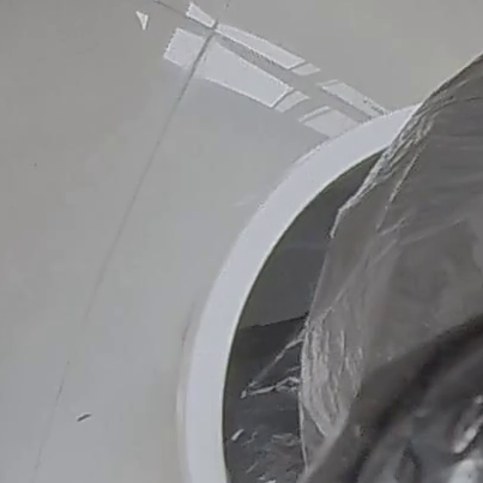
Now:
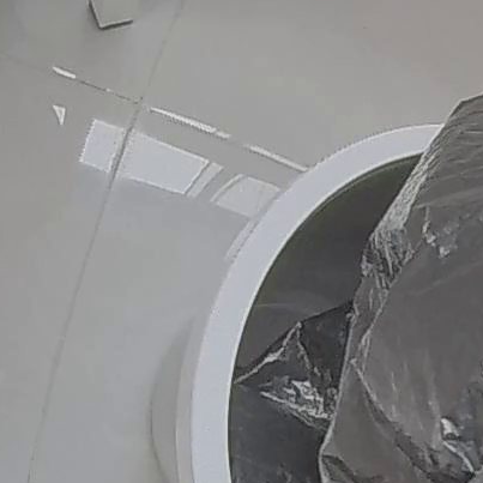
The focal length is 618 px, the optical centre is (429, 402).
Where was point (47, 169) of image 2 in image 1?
[115, 84]
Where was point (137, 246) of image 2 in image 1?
[195, 169]
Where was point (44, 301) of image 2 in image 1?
[98, 213]
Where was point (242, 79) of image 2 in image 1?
[321, 13]
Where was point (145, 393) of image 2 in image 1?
[185, 314]
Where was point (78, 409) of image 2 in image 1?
[118, 320]
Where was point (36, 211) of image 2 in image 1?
[100, 124]
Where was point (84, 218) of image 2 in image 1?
[146, 136]
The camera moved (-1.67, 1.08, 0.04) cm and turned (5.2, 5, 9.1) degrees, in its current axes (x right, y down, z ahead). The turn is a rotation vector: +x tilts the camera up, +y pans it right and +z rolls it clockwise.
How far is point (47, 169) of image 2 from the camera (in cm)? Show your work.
In image 1: (115, 84)
Lens distortion: too large to triangulate
Estimated depth ≈ 34.4 cm
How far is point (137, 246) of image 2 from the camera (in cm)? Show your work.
In image 1: (195, 169)
Lens distortion: too large to triangulate
Estimated depth ≈ 37.9 cm
